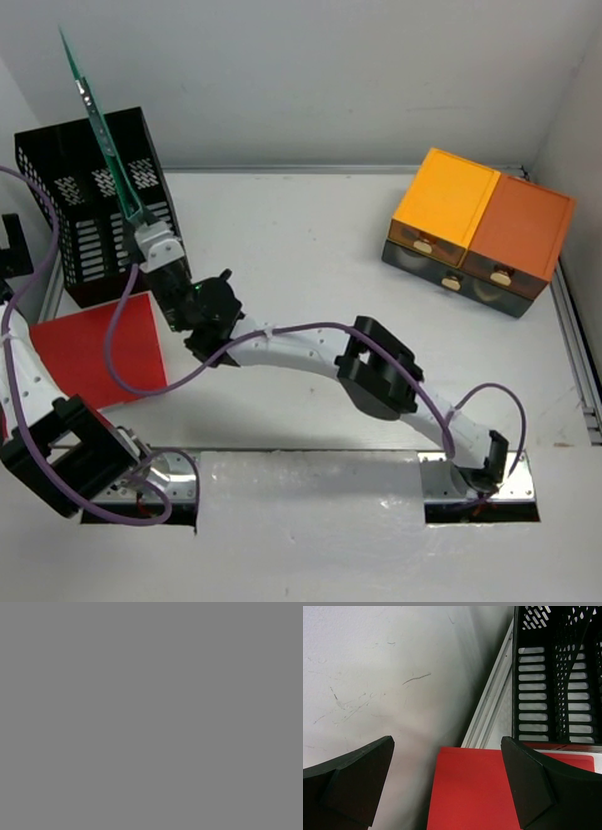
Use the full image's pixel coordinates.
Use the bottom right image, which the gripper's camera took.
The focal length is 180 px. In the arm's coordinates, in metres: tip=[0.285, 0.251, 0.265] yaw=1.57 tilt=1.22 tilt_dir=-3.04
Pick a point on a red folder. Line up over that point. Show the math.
Red folder: pixel (480, 792)
Spot straight below the gripper: (482, 765)
Gap right in the picture ≈ -0.007 m
Gap up in the picture ≈ -0.056 m
Picture right, in the arm's axes = (cos(yaw), sin(yaw)) = (cos(1.57), sin(1.57)) = (0.001, 1.000)
Picture up, in the arm's axes = (-sin(yaw), cos(yaw)) = (-1.000, 0.001)
Move = gap right × picture right + gap up × picture up = -0.007 × (0.001, 1.000) + (-0.056) × (-1.000, 0.001) = (0.056, -0.007) m
New position = tip + move = (0.285, 0.251) + (0.056, -0.007) = (0.341, 0.244) m
Length of the move = √(0.056² + (-0.007)²) = 0.056 m
Lined up before moving (within 0.02 m)? 0.056 ≥ 0.02, so no
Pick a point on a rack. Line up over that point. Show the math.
Rack: pixel (555, 676)
Spot straight below the gripper: (482, 765)
Gap right in the picture ≈ 0.165 m
Gap up in the picture ≈ 0.177 m
Picture right, in the arm's axes = (cos(yaw), sin(yaw)) = (cos(1.57), sin(1.57)) = (0.001, 1.000)
Picture up, in the arm's axes = (-sin(yaw), cos(yaw)) = (-1.000, 0.001)
Move = gap right × picture right + gap up × picture up = 0.165 × (0.001, 1.000) + 0.177 × (-1.000, 0.001) = (-0.177, 0.165) m
New position = tip + move = (0.285, 0.251) + (-0.177, 0.165) = (0.108, 0.416) m
Length of the move = √((-0.177)² + 0.165²) = 0.242 m
Lined up before moving (within 0.02 m)? 0.242 ≥ 0.02, so no
